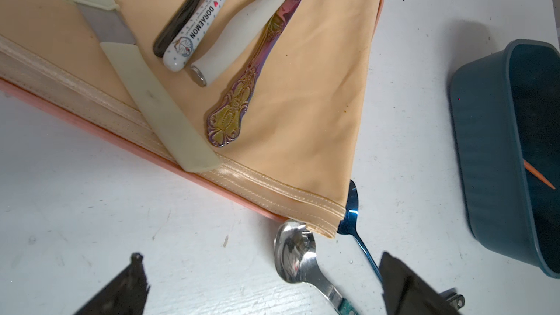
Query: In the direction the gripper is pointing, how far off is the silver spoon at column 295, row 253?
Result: approx. 0.07 metres
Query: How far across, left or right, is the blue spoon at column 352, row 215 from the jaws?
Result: right 0.08 metres
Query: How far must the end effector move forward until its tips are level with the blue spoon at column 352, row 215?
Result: approx. 0.10 metres
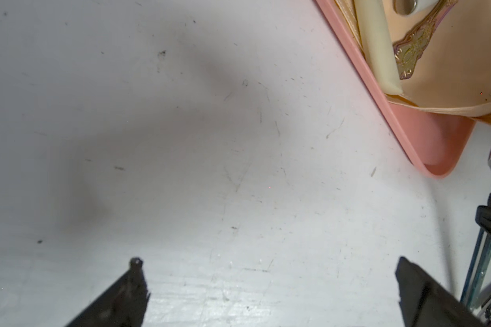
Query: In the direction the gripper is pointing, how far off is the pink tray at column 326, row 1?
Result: approx. 0.12 metres
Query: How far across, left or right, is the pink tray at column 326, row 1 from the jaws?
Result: right 0.03 metres
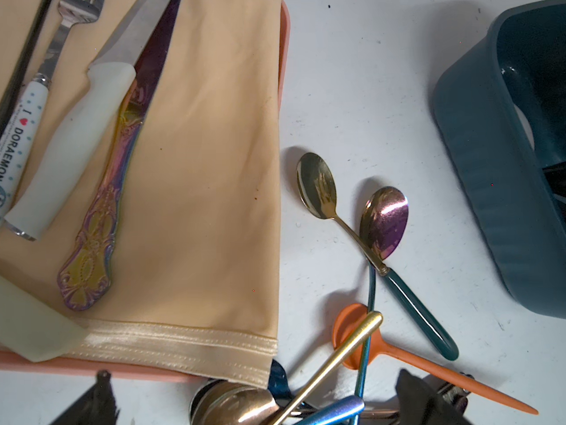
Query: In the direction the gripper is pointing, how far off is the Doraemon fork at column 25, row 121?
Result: approx. 0.11 metres
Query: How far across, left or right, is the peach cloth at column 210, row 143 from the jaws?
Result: left 0.03 metres
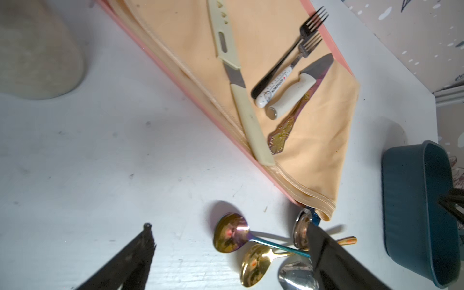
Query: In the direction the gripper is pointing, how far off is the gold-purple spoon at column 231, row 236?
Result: approx. 0.05 metres
